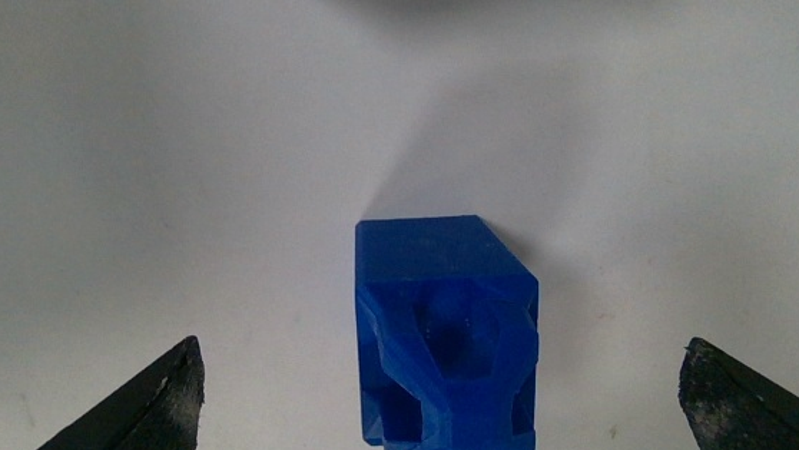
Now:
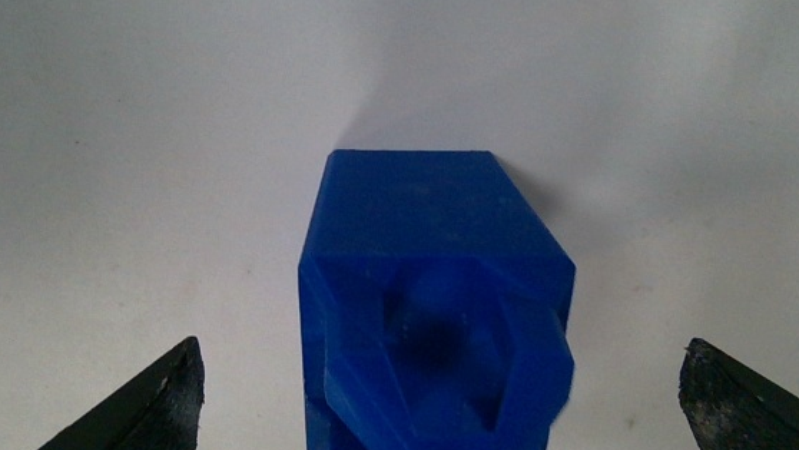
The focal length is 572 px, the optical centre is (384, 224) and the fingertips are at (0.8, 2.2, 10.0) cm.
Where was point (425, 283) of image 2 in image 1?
[440, 298]
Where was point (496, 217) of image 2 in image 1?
[483, 254]
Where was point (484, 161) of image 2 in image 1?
[473, 221]
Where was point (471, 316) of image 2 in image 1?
[472, 319]
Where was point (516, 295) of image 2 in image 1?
[495, 299]
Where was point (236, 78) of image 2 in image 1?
[286, 173]
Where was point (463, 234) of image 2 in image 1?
[461, 265]
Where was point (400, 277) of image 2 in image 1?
[422, 295]
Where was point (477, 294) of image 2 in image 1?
[471, 301]
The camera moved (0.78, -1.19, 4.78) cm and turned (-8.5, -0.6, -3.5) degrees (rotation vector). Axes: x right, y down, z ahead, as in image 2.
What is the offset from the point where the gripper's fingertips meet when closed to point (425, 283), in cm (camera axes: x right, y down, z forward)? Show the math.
Same point in image 1: (440, 298)
Lens distortion: small
With the camera's turn undone = (440, 298) rotated by (8.5, 0.6, 3.5) degrees = (444, 216)
Shift in y = 216 − 283 = -67 px
Pixels from centre = 216 − 224 = -8 px
Depth = (focal length × move down − pixels from centre × move ahead) / shift = (572 × (-1.19) − (-8) × 4.78) / (-67) = (-680.68 − (-38.24)) / (-67) = -642.44 / (-67) = 9.6 cm
Right of the camera = (x − centre x) × depth / focal length = (425 − 384) × 9.6 / 572 = 0.7 cm
Down from the camera = (y − centre y) × depth / focal length = (283 − 224) × 9.6 / 572 = 1.0 cm
Offset = (right, down, depth) − fingertips = (0.7, 1.0, 9.6) − (0.8, 2.2, 10.0) = (-0.1, -1.2, -0.4) cm
Would closing now pinch that exact spot? maybe
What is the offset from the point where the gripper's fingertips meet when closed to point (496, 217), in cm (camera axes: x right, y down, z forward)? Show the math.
Same point in image 1: (483, 254)
Lens distortion: small
With the camera's turn undone = (483, 254) rotated by (8.5, 0.6, 3.5) degrees = (490, 175)
Shift in y = 175 − 217 = -42 px
Pixels from centre = 175 − 224 = -49 px
Depth = (focal length × move down − pixels from centre × move ahead) / shift = (572 × (-1.19) − (-49) × 4.78) / (-42) = (-680.68 − (-234.22)) / (-42) = -446.46 / (-42) = 10.6 cm
Right of the camera = (x − centre x) × depth / focal length = (496 − 384) × 10.6 / 572 = 2.1 cm
Down from the camera = (y − centre y) × depth / focal length = (217 − 224) × 10.6 / 572 = -0.1 cm
Offset = (right, down, depth) − fingertips = (2.1, -0.1, 10.6) − (0.8, 2.2, 10.0) = (1.3, -2.3, 0.6) cm
Would closing now pinch that exact spot? no
